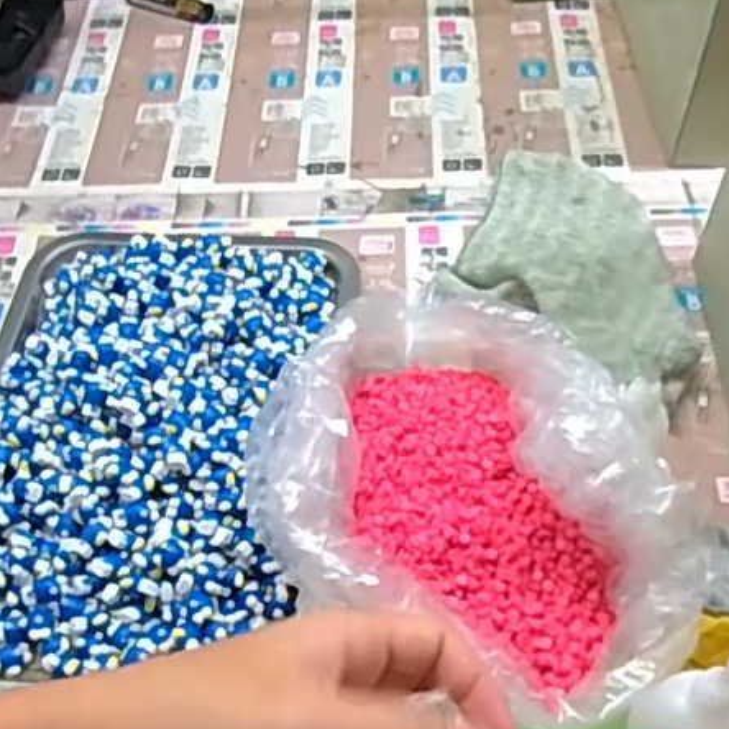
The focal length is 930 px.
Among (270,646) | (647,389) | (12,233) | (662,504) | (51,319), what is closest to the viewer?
(270,646)

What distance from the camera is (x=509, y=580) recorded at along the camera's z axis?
0.441 m

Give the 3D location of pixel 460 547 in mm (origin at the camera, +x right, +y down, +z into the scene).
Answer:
(46, 89, 445)

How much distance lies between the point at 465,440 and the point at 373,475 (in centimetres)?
5.1

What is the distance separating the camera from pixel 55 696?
0.262 meters

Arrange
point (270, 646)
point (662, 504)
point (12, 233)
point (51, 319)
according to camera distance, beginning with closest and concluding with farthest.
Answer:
point (270, 646)
point (662, 504)
point (51, 319)
point (12, 233)

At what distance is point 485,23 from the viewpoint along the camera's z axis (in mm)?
772

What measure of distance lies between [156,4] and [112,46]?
0.060m

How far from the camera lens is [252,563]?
451 millimetres

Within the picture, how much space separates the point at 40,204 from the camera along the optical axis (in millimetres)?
666

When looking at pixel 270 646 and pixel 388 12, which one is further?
pixel 388 12

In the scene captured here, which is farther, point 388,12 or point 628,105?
point 388,12

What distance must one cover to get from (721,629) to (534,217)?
29.8cm

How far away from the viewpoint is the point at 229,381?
1.664 ft

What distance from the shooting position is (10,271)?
2.062ft

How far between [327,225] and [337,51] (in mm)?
199

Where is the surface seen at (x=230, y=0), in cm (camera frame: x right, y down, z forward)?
(-11.4, -30.7, 81.4)

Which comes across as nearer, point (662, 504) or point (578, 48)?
point (662, 504)

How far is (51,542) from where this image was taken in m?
0.459

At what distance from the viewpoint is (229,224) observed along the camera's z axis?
63.5cm

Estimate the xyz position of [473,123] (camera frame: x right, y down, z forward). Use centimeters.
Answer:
(7.9, -17.3, 69.7)

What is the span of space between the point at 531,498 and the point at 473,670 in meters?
0.170

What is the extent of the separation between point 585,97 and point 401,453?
0.361 m
